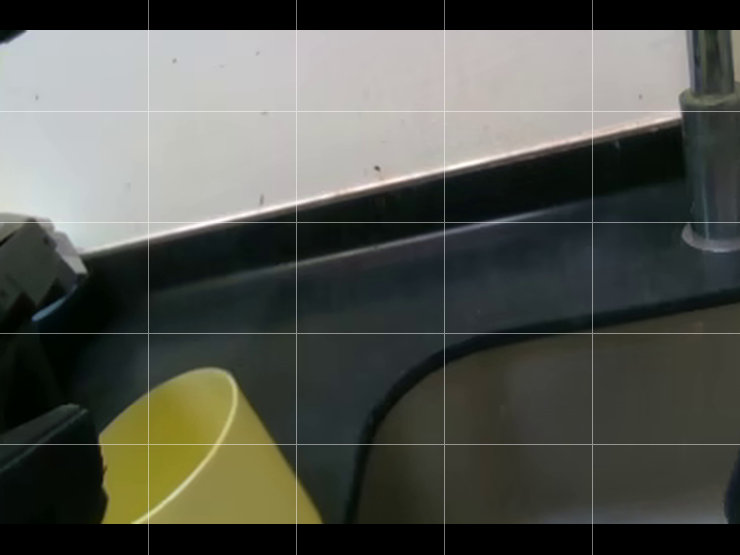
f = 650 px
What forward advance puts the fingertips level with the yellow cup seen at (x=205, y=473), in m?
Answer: 0.079 m
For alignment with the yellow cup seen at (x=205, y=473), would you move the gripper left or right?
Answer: Left
